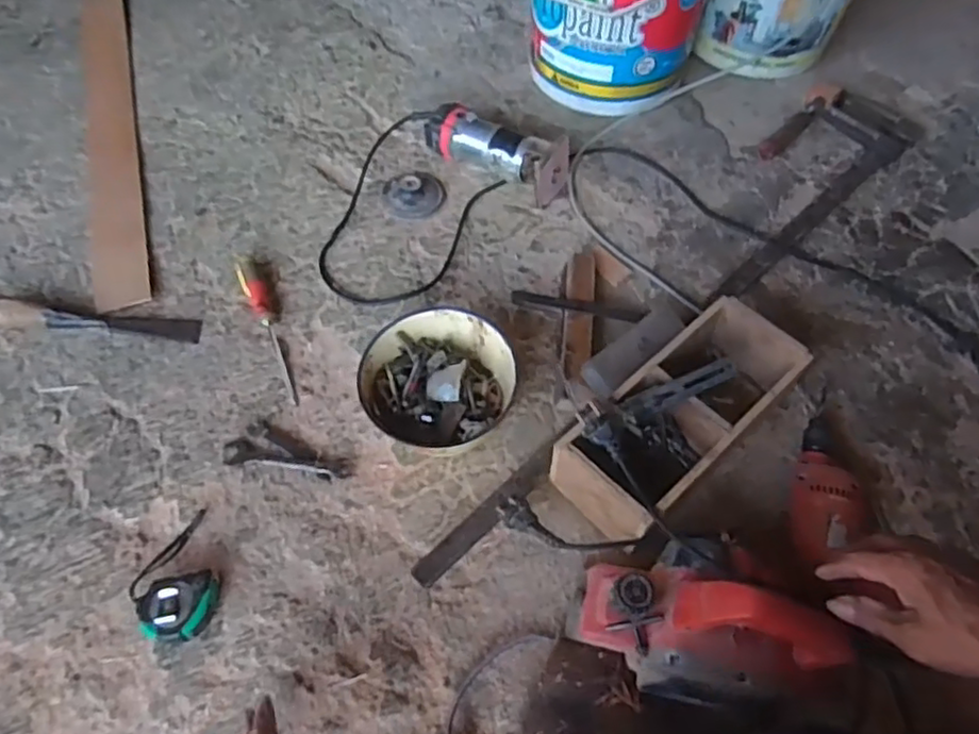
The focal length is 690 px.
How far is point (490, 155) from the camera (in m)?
1.02
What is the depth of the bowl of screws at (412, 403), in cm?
83.5
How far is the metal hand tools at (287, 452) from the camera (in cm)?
83.4
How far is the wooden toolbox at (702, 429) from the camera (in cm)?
80.0
